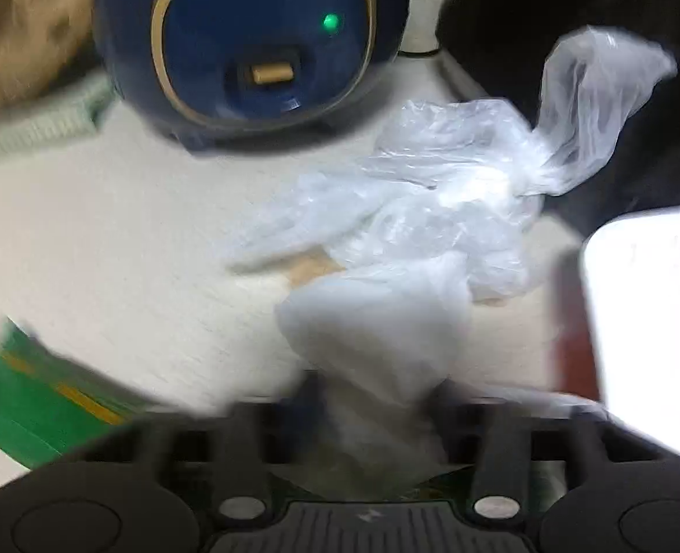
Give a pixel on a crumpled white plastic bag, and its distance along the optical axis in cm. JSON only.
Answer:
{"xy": [422, 212], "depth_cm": 18.0}

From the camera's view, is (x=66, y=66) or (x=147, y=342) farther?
(x=66, y=66)

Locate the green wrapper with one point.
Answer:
[34, 409]

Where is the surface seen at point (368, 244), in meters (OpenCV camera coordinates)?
(0.012, -0.014, 0.181)

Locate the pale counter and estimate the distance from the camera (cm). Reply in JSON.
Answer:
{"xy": [75, 246], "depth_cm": 22.1}

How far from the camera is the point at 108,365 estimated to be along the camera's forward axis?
6.91 inches

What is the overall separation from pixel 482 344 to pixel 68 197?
272mm

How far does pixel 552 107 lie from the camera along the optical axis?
174 mm

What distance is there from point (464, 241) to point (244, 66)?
139 millimetres

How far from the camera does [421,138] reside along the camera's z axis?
0.207 meters

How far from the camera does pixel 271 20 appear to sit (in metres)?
0.180

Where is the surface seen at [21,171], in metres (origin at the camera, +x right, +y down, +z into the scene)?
(-0.260, -0.084, 0.271)

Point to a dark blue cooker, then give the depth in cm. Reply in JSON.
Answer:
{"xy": [254, 14], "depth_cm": 17.6}

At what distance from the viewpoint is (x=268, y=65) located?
0.201m

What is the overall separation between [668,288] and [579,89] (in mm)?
108

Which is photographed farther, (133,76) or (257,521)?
(133,76)

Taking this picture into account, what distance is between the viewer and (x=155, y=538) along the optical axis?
4.7 centimetres

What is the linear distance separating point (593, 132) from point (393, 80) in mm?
229

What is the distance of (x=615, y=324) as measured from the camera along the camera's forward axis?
140mm

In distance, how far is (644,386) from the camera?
0.515 feet

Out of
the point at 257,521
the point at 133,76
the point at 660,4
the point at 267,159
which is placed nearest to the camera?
the point at 257,521
